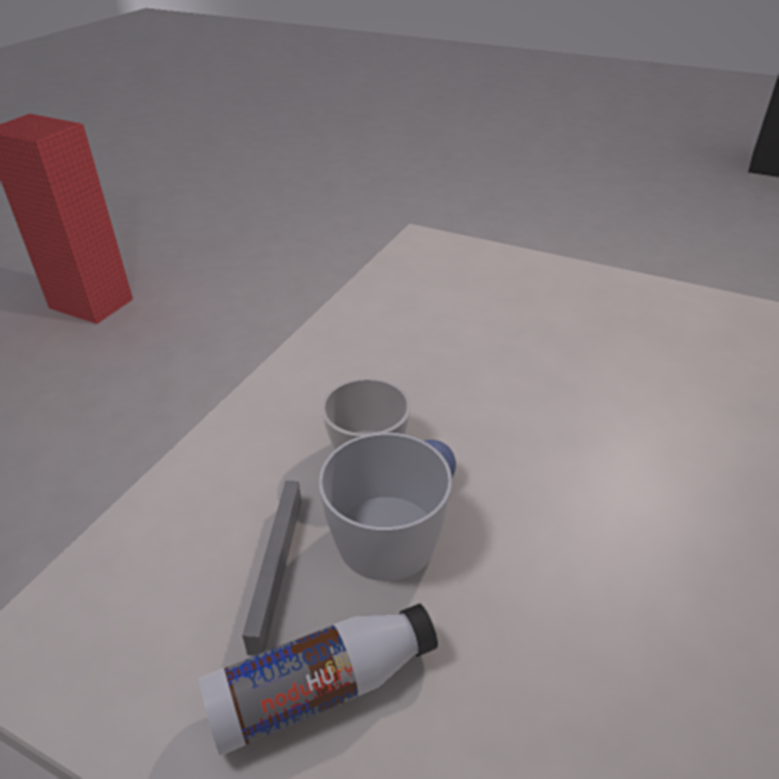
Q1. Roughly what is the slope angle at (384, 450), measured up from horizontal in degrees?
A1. About 86°.

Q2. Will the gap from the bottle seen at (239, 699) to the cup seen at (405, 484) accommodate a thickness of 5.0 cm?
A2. No.

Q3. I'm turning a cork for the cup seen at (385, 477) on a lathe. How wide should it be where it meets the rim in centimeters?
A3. About 8.8 cm.

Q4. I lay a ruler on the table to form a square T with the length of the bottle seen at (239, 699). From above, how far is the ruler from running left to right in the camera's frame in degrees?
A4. About 66°.

